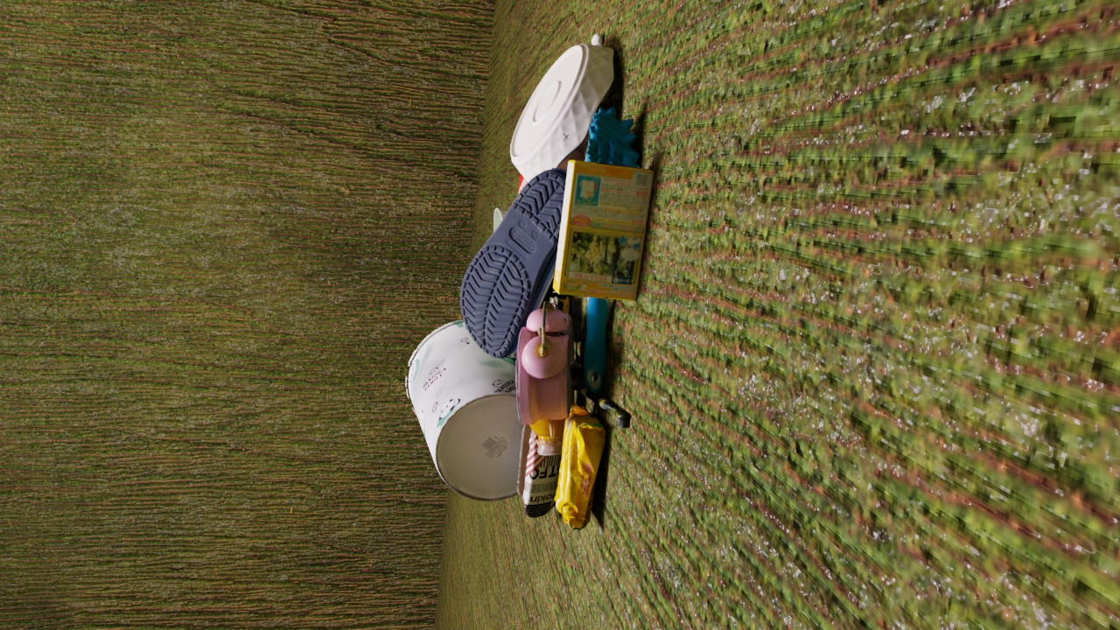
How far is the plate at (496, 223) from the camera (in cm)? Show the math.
Edges: (497, 207), (503, 356)
Actual size parallel to the image plane ~ 23.2 cm
Size in pixels = sqrt((503 - 497)**2 + (356 - 207)**2) = 149 px
Focal length ~ 800 px
Distance from the camera = focal length * actual size / size in pixels = 800 * 23.2 / 149 = 124.6 cm
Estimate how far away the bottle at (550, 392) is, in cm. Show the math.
Edges: (545, 311), (545, 455)
Actual size parallel to the image plane ~ 19.2 cm
Size in pixels = 455 - 311 = 144 px
Distance from the camera = focal length * actual size / size in pixels = 800 * 19.2 / 144 = 106.7 cm
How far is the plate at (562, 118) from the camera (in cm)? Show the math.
Edges: (597, 34), (522, 184)
Actual size parallel to the image plane ~ 22.2 cm
Size in pixels = sqrt((597 - 522)**2 + (184 - 34)**2) = 168 px
Distance from the camera = focal length * actual size / size in pixels = 800 * 22.2 / 168 = 105.7 cm
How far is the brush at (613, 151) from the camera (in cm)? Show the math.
Edges: (606, 109), (601, 391)
Actual size parallel to the image plane ~ 32.2 cm
Size in pixels = sqrt((606 - 601)**2 + (391 - 109)**2) = 282 px
Distance from the camera = focal length * actual size / size in pixels = 800 * 32.2 / 282 = 91.3 cm
